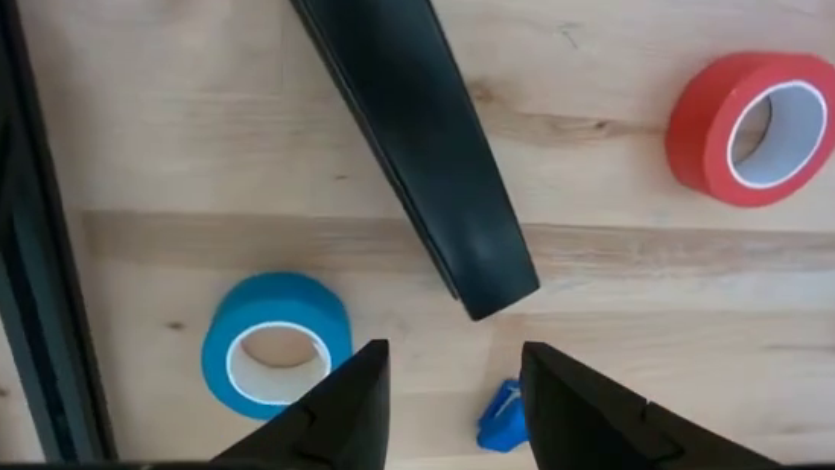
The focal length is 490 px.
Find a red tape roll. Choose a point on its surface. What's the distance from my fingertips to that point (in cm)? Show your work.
Where the fingertips would meet: pixel (452, 355), depth ~ 11.0 cm
Red tape roll: pixel (793, 79), depth ~ 18.6 cm
Ahead = object depth - fingertip depth = 18.6 - 11.0 = 7.6 cm
Right of the fingertips ~ 13.7 cm
Down from the fingertips ~ -9.2 cm
Straight-line distance = sqrt(ahead**2 + right**2 + down**2) = sqrt(7.6**2 + 13.7**2 + (-9.2)**2) = 18.2 cm
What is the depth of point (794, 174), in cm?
20.3
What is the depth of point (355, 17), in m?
0.142
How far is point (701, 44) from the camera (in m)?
0.198
